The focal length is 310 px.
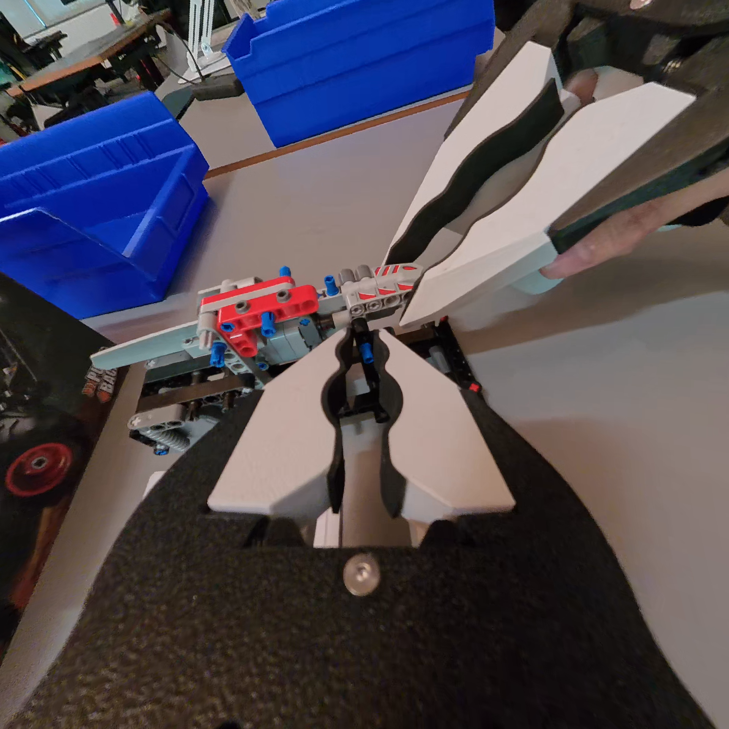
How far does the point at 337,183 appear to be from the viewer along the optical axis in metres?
0.33

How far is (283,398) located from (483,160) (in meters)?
0.12

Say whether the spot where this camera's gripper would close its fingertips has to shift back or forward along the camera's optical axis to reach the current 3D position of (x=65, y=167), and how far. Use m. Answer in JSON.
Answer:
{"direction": "forward", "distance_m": 0.211}

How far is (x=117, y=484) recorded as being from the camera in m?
0.20

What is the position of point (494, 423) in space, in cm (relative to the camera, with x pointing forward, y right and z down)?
(8.4, 3.6, 1.6)

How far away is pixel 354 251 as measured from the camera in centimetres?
26.4

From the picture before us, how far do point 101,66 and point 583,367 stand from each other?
137.82 inches

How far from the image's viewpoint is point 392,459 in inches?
2.91

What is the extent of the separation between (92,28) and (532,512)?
6897mm

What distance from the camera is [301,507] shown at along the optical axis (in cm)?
6.7

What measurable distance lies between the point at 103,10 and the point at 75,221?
6373 millimetres

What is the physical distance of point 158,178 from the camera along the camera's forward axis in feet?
1.23

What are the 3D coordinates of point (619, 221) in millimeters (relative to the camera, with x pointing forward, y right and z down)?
(103, 86, -48)

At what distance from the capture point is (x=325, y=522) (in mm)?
156

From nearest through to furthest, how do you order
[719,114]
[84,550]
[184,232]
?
[719,114]
[84,550]
[184,232]

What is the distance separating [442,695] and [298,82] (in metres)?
0.50

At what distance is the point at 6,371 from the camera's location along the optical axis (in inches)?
6.98

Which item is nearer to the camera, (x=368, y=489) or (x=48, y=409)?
(x=368, y=489)

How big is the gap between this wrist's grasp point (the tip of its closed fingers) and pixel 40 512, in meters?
0.22

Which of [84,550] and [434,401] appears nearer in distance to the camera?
[434,401]

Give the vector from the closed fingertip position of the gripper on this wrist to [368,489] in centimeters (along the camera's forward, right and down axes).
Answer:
(0.7, 0.2, 8.0)

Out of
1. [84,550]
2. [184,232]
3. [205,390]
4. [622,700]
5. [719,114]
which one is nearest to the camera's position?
[622,700]

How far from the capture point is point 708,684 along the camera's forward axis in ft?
0.33

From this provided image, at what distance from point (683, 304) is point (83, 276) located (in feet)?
1.40

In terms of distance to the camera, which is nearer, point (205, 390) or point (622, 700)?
point (622, 700)

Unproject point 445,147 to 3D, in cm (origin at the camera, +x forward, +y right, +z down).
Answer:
(12.9, 3.4, -9.2)

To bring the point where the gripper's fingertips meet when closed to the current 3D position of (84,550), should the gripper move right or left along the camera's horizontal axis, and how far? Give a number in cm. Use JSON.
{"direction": "left", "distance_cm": 16.4}
